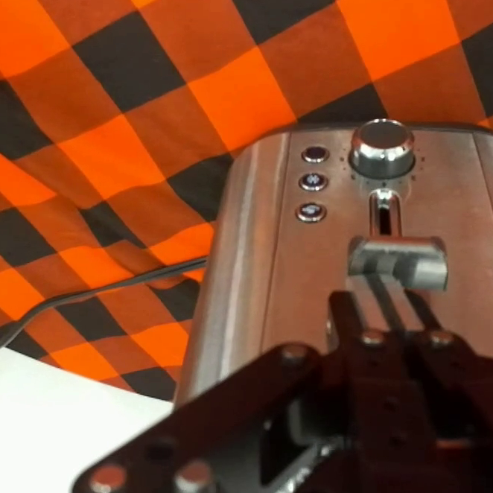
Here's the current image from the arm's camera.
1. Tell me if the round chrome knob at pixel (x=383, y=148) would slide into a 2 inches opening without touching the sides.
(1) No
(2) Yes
2
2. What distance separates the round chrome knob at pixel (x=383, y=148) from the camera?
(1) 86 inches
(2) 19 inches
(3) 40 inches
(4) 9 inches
4
